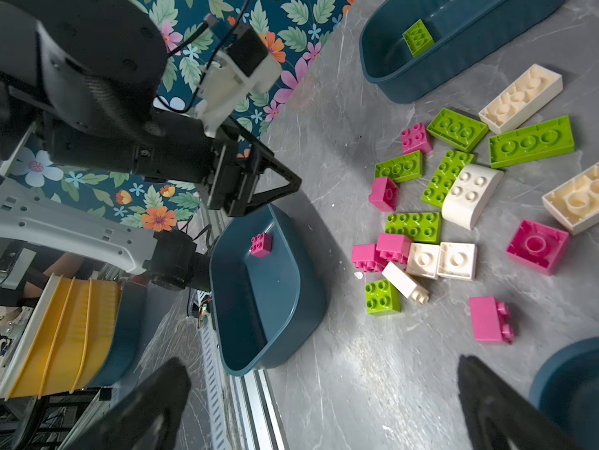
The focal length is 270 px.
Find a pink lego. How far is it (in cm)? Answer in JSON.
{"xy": [490, 315], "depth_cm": 21.5}
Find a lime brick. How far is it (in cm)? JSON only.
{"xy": [544, 139], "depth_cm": 25.6}
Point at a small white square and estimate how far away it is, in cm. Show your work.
Position in the image: (457, 253)
Edge pixels: (455, 278), (459, 243)
Apparent size = √((459 − 455)² + (278 − 243)²) = 35 px
Physical size ≈ 3.3 cm
Depth = focal length × physical size / apparent size = 270 × 3.3 / 35 = 25.5 cm
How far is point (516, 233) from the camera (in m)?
0.230
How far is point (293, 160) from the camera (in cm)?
55.6
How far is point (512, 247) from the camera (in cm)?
23.0
